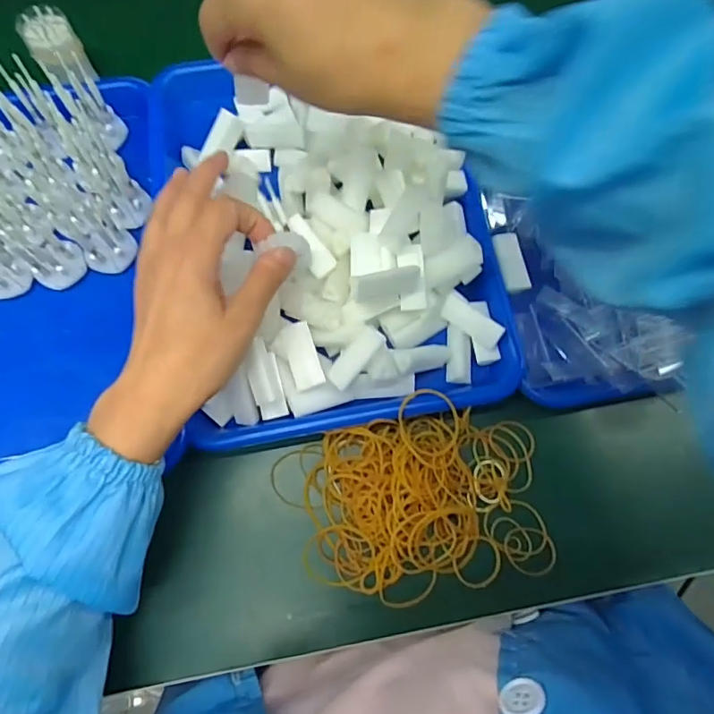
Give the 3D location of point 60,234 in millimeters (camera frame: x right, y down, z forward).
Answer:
(-226, -93, 382)

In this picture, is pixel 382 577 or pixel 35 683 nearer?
pixel 35 683

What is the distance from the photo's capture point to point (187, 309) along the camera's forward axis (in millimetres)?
267

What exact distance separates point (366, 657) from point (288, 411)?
0.169m

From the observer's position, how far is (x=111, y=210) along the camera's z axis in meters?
0.385

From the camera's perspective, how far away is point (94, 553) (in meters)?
0.235

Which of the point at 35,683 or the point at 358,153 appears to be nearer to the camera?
the point at 35,683

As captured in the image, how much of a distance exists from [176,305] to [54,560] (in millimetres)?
132

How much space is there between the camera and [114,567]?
24.6cm

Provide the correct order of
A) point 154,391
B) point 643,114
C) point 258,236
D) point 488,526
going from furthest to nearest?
point 488,526 > point 258,236 > point 154,391 > point 643,114

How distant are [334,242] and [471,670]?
0.273 meters

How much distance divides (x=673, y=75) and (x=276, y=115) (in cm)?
32.3

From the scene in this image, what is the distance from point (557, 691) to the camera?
0.217 meters

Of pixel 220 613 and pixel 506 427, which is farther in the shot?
pixel 506 427

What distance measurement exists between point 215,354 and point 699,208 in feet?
0.743

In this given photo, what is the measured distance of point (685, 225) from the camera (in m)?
0.182

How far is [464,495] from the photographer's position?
353 mm

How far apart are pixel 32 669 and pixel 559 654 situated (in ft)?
0.817

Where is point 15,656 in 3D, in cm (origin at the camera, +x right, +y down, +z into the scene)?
(-15.2, 13.4, 22.4)

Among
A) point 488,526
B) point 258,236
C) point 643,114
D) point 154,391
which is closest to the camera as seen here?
point 643,114

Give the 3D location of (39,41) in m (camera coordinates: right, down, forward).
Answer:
(-0.259, -0.258, 0.410)

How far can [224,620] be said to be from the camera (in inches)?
13.10

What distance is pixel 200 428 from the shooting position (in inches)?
13.63
